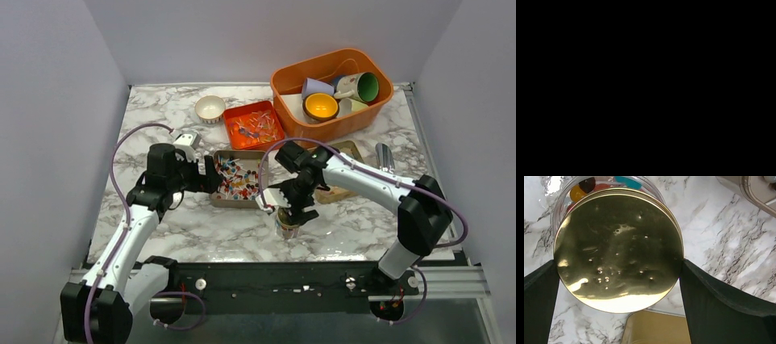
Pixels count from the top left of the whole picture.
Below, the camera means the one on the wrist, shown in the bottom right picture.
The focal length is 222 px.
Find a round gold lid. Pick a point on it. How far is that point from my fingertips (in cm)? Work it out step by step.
Where the fingertips would meet: pixel (620, 265), depth ≈ 14.9 cm
Round gold lid: pixel (617, 248), depth ≈ 13.4 cm
Forward = object depth − fingertip depth = 13.4 − 14.9 = -1.5 cm
Right of the fingertips ≈ -0.1 cm
Down from the fingertips ≈ -1.2 cm
Total distance = √(forward² + right² + down²) = √((-1.5)² + (-0.1)² + (-1.2)²) = 1.9 cm
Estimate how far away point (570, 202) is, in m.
0.18
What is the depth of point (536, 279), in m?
0.11
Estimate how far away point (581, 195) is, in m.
0.18
